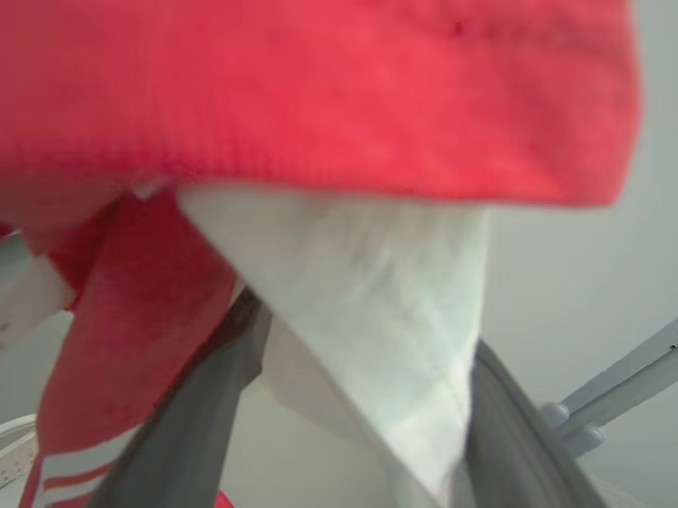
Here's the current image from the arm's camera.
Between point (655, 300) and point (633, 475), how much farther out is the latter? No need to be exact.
7 cm.
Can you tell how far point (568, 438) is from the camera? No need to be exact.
57 cm.
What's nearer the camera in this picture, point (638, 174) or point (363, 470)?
Point (638, 174).
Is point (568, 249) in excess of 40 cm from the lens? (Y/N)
Y.
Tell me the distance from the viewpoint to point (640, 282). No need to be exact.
46 cm.
